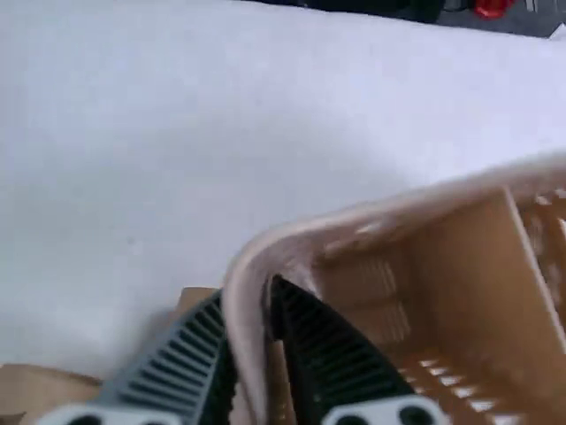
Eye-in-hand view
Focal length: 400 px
The z-distance from the camera to the spot at [398, 152] is 26.3 cm.
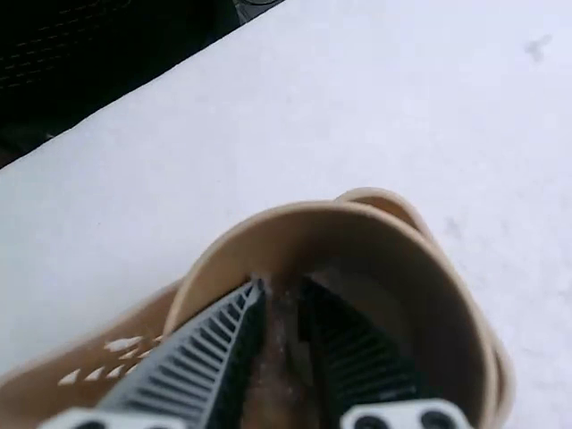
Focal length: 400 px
The z-distance from the camera to the spot at [550, 365] is 24.2 cm.
